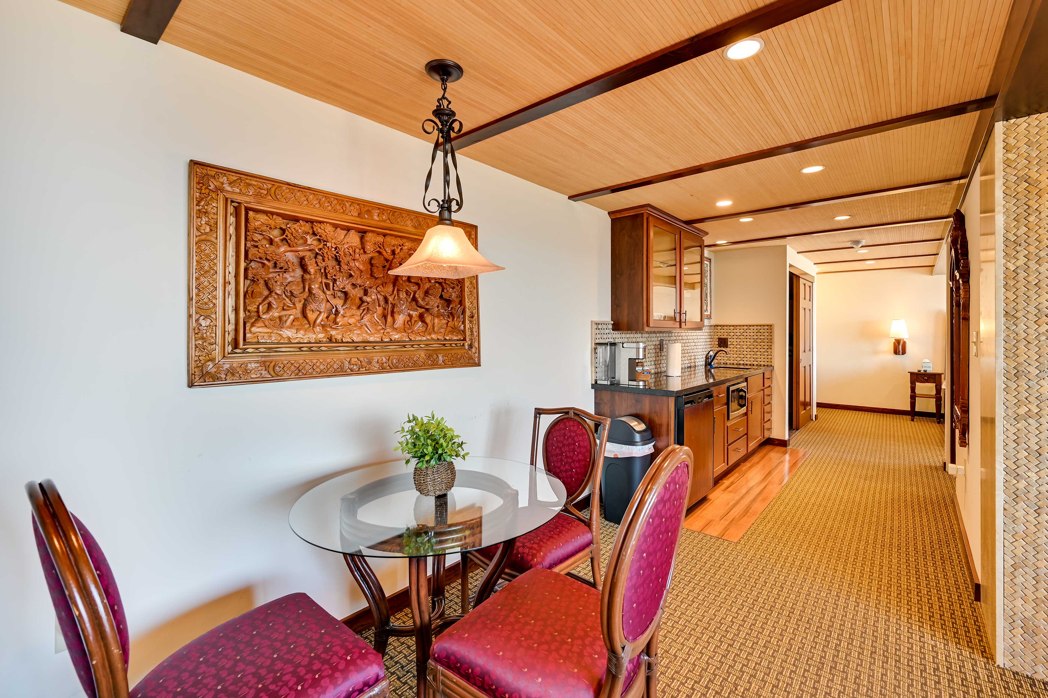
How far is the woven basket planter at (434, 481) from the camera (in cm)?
171.0
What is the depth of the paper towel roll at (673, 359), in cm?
437.1
